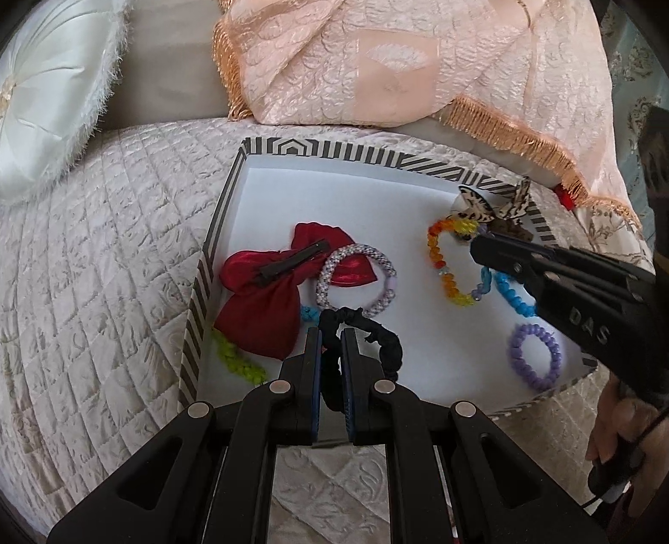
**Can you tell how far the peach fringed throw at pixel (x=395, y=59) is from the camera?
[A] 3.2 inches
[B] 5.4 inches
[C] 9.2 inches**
[C]

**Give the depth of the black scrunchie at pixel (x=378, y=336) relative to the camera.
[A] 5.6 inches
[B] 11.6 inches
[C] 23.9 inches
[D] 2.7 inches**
[A]

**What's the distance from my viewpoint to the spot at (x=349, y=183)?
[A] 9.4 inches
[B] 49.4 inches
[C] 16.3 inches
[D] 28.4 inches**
[A]

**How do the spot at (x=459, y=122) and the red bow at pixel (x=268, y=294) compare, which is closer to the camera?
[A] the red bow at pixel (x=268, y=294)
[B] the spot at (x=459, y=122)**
[A]

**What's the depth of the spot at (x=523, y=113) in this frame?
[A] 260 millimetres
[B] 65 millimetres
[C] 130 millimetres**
[A]

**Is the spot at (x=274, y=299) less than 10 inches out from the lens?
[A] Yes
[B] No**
[A]

